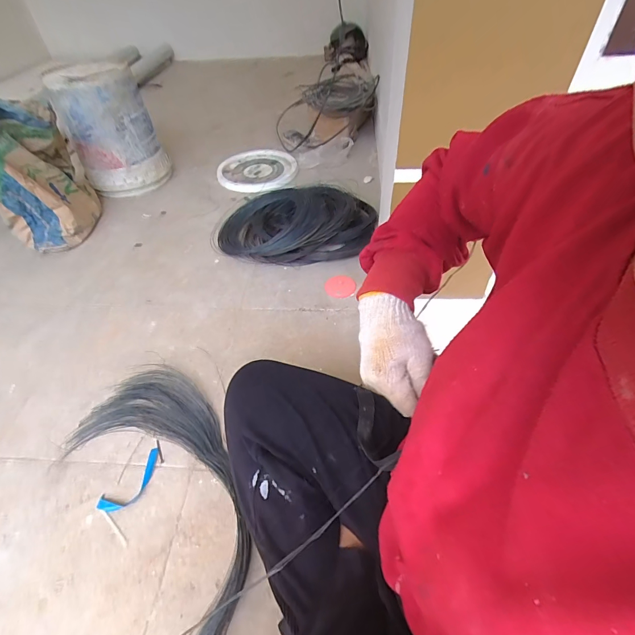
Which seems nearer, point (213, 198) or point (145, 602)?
point (145, 602)

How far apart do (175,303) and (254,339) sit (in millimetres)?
227

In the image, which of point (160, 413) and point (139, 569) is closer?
point (139, 569)

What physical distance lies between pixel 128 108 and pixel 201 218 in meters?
0.333

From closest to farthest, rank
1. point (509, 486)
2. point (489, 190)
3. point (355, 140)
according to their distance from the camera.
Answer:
point (509, 486)
point (489, 190)
point (355, 140)

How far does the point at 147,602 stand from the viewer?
50.5 cm

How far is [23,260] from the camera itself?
3.254 ft

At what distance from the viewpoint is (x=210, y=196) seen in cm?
117.3

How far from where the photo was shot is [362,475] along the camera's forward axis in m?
0.447

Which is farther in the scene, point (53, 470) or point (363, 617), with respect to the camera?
point (53, 470)

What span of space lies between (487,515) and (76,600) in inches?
23.70

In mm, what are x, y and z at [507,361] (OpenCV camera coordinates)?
(120, 28, 226)

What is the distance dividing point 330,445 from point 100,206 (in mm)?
1060

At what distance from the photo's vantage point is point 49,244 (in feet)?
3.323

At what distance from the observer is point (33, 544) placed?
0.555m

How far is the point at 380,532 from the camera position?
0.369 m

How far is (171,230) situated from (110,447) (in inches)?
25.30

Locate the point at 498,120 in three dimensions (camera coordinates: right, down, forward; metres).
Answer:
(0.150, -0.163, 0.295)

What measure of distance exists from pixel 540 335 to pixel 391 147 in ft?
3.538

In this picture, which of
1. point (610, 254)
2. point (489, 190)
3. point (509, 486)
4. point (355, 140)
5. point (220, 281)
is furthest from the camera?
point (355, 140)

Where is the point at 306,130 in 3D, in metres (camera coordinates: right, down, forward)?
(-0.045, -0.763, 1.450)

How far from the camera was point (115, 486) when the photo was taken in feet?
2.002

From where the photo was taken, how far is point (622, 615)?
134 millimetres
